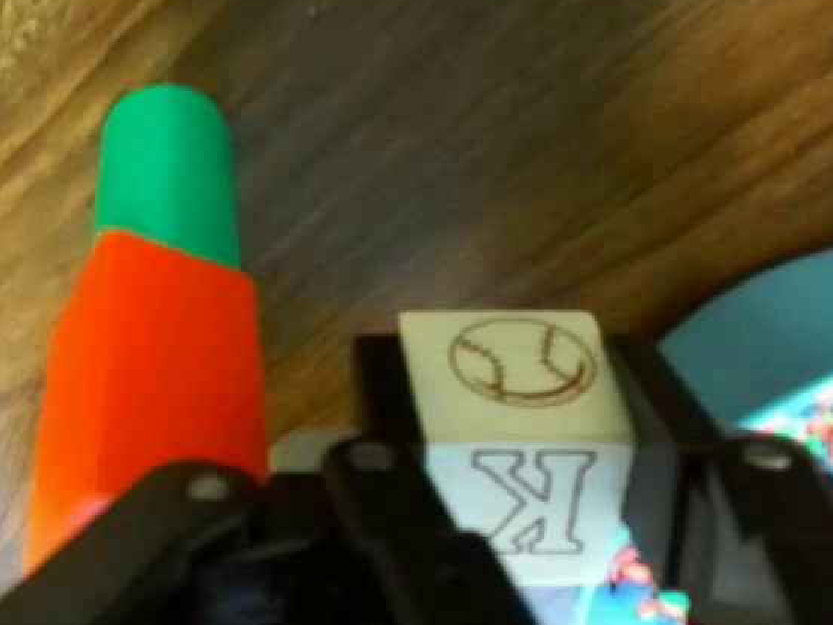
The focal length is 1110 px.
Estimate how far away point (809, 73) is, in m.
0.253
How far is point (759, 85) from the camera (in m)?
0.254
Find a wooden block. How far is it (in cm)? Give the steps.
Pixel: (521, 407)
Edge pixels: (502, 312), (554, 584)
Size in pixels = √((554 − 502)² + (584 − 312)²) = 277 px
True size ≈ 4.0 cm
Depth = focal length × true size / size in pixels = 1110 × 4.0 / 277 = 16.0 cm
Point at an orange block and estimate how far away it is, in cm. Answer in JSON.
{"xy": [150, 400], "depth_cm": 16.3}
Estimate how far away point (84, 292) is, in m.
0.192
